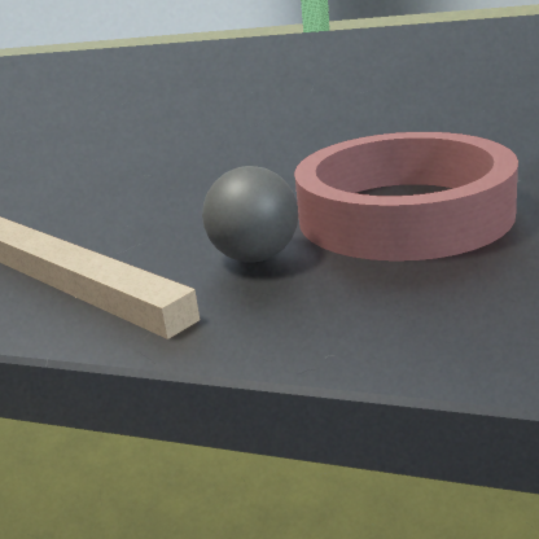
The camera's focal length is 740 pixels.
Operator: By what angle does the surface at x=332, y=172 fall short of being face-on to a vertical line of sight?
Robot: 90°.
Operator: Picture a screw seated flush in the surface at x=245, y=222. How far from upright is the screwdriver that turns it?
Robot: 77°.
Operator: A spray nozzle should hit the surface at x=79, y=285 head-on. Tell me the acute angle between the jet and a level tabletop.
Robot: 0°.
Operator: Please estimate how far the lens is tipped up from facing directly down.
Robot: 64°.
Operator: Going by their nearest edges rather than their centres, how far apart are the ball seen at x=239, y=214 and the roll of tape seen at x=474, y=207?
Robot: 0.007 metres.
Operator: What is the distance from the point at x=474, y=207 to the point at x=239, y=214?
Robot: 0.092 metres.
